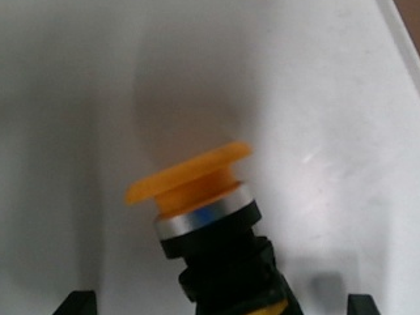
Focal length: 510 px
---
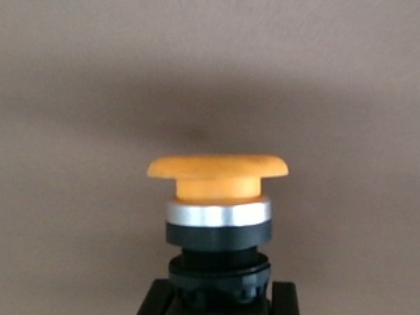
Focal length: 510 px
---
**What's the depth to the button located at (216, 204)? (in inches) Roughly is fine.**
5 inches.

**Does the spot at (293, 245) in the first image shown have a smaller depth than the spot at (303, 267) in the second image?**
Yes.

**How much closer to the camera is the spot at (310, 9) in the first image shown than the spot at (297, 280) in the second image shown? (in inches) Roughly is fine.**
3 inches.

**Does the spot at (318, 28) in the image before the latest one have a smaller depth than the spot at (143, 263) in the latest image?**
Yes.

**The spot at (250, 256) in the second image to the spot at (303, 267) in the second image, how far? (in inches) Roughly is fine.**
5 inches.

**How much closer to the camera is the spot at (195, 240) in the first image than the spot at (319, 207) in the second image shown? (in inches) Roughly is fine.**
4 inches.

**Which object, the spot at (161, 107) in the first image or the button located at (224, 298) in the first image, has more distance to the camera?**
The spot at (161, 107) in the first image.

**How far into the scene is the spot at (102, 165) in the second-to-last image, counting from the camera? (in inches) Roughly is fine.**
7 inches.

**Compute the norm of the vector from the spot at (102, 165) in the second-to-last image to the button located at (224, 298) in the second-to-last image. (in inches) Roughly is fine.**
3 inches.

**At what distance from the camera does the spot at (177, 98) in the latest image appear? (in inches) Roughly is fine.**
9 inches.

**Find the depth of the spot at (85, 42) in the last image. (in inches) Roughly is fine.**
9 inches.

